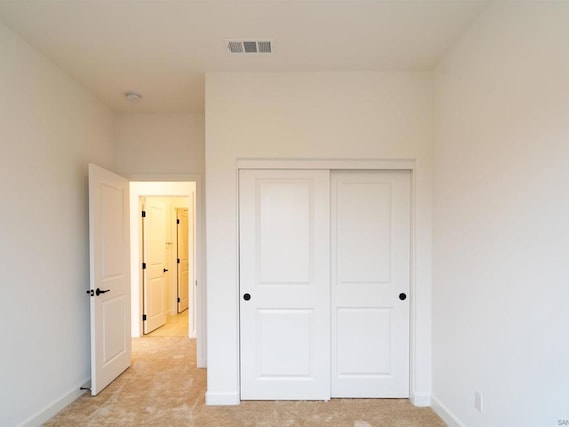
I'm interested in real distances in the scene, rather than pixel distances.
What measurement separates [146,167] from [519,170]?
11.4 feet

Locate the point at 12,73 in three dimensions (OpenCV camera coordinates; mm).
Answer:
(-1863, -959, 2330)

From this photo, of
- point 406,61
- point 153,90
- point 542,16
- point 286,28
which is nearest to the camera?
point 542,16

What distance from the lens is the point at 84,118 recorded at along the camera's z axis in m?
3.20

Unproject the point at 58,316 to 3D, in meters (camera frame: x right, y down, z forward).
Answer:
(-1.85, 0.84, 2.78)

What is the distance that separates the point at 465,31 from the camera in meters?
2.26

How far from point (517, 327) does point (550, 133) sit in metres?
1.00

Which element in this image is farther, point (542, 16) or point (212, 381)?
point (212, 381)

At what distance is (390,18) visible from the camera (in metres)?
2.13

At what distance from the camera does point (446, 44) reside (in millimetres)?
2418

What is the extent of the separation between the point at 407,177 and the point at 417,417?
192 cm

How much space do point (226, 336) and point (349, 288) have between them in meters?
1.12

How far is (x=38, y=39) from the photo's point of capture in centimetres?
240

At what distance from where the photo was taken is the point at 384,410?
2709 millimetres

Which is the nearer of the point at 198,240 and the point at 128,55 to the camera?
the point at 128,55

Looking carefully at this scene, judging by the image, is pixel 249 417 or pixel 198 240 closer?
pixel 249 417

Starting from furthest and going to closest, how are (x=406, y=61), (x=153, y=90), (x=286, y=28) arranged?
(x=153, y=90) → (x=406, y=61) → (x=286, y=28)

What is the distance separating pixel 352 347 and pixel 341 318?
266mm

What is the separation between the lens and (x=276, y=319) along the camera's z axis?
290 centimetres

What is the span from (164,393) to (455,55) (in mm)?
3658

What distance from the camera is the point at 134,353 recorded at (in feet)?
13.6

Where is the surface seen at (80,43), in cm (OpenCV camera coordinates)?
(-146, -121, 243)

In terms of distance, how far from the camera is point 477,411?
2.13 meters
